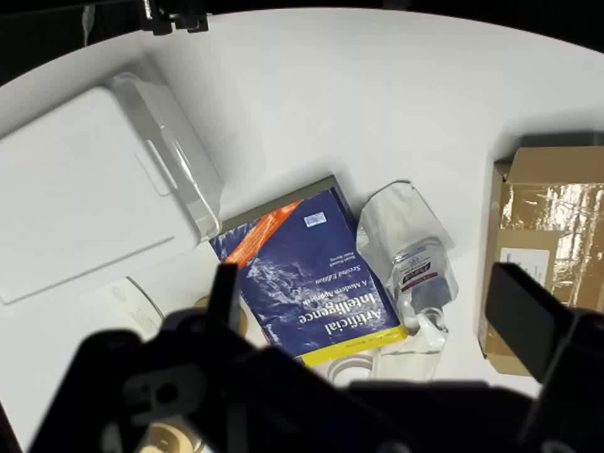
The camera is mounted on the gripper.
Tell me how far it is between the point at (108, 124) and the cardboard box near (567, 233). In mm, please. Number only. 522
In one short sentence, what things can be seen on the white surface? There is a lidded plastic container, a book, a clear bottle with crumpled pale wrapping, a cardboard box and some rolls of tape or similar rings.
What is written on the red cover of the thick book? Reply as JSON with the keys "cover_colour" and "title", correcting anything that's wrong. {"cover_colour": "blue", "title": "Artificial Intelligence"}
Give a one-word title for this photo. Tabletop
please estimate depth for the point at (161, 44)
In mm, please. Number only. 553
i need the depth for the cardboard box near (567, 233)
In mm, please. Number only. 543
